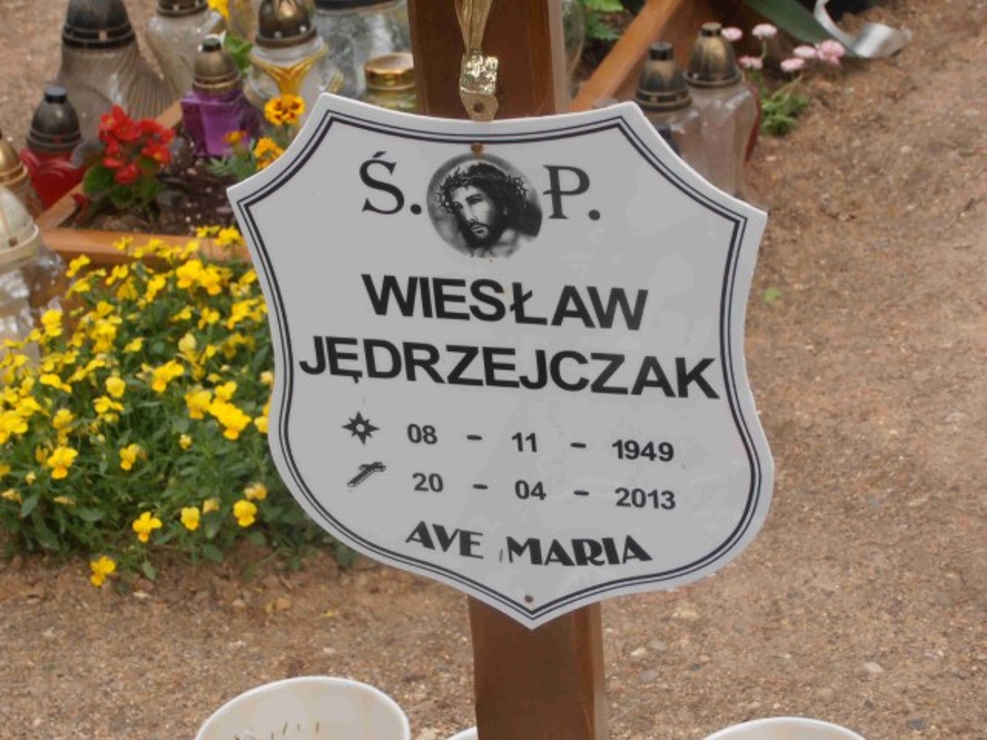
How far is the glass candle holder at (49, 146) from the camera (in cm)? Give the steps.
Edges: (49, 85), (54, 203)
Physical size ≈ 16.0 cm
Apparent size = √((54 − 49)² + (203 − 85)²) = 118 px
Focal length ≈ 2500 px
Distance from the camera = focal length × physical size / apparent size = 2500 × 16.0 / 118 = 339.0 cm
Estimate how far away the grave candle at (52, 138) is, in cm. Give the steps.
Edges: (50, 84), (53, 204)
Physical size ≈ 16.2 cm
Apparent size = √((53 − 50)² + (204 − 84)²) = 120 px
Distance from the camera = focal length × physical size / apparent size = 2500 × 16.2 / 120 = 337.5 cm
